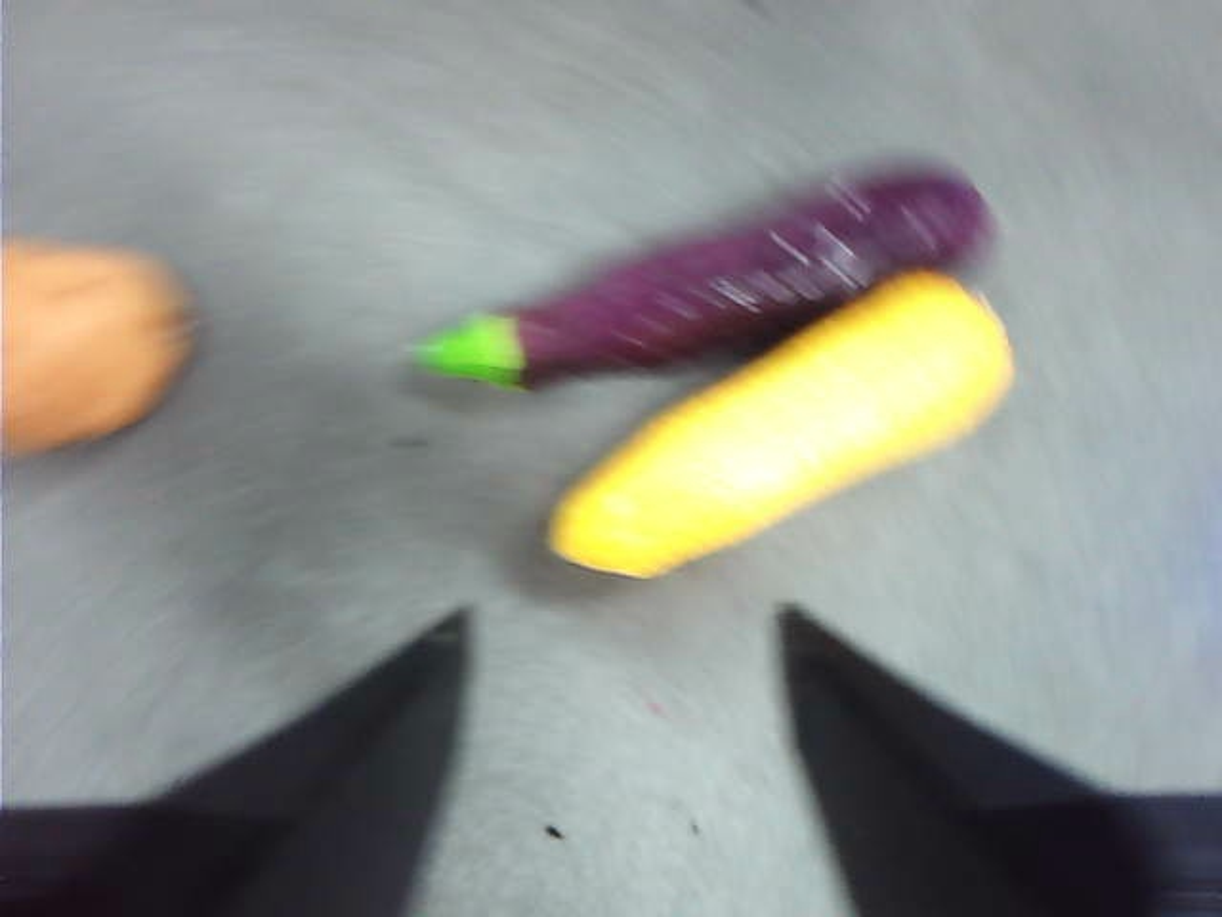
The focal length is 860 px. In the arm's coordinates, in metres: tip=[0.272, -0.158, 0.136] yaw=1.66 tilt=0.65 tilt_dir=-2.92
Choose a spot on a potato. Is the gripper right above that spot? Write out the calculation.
Potato: pixel (77, 342)
Going straight down, the gripper lands at: (671, 671)
Offset right in the picture: about -0.162 m
Offset up in the picture: about 0.089 m
Picture right, in the arm's axes = (cos(yaw), sin(yaw)) = (cos(1.66), sin(1.66)) = (-0.089, 0.996)
Picture up, in the arm's axes = (-sin(yaw), cos(yaw)) = (-0.996, -0.089)
Move = offset right * picture right + offset up * picture up = -0.162 * (-0.089, 0.996) + 0.089 * (-0.996, -0.089) = (-0.074, -0.169) m
Goal = tip + move = (0.272, -0.158) + (-0.074, -0.169) = (0.198, -0.327) m
Length of the move = sqrt((-0.074)^2 + (-0.169)^2) = 0.184 m
Lined up (within 0.02 m)? 0.184 >= 0.02, so no
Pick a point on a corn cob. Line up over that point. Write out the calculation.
Corn cob: pixel (793, 432)
Going straight down, the gripper lands at: (671, 671)
Offset right in the picture: about 0.037 m
Offset up in the picture: about 0.061 m
Picture right, in the arm's axes = (cos(yaw), sin(yaw)) = (cos(1.66), sin(1.66)) = (-0.089, 0.996)
Picture up, in the arm's axes = (-sin(yaw), cos(yaw)) = (-0.996, -0.089)
Move = offset right * picture right + offset up * picture up = 0.037 * (-0.089, 0.996) + 0.061 * (-0.996, -0.089) = (-0.064, 0.031) m
Goal = tip + move = (0.272, -0.158) + (-0.064, 0.031) = (0.208, -0.127) m
Length of the move = sqrt((-0.064)^2 + 0.031^2) = 0.071 m
Lined up before the move (within 0.02 m)? 0.071 >= 0.02, so no
